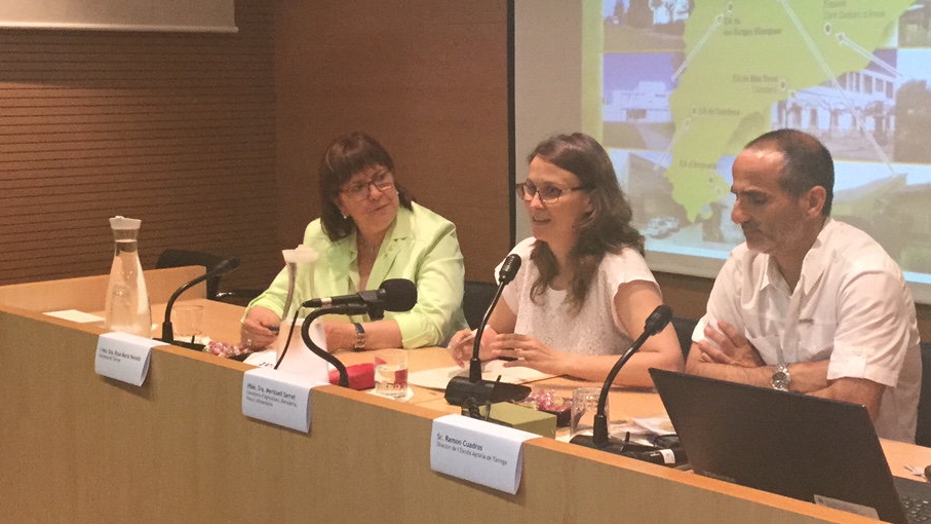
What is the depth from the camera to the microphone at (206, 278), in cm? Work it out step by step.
Opposite edges: (235, 256), (162, 341)
Real span across the view ≈ 26.9 cm
Span in pixels = sqrt((235 - 162)^2 + (341 - 256)^2) = 112 px
Focal length ≈ 1500 px
Depth = focal length * real span / span in pixels = 1500 * 26.9 / 112 = 360.3 cm
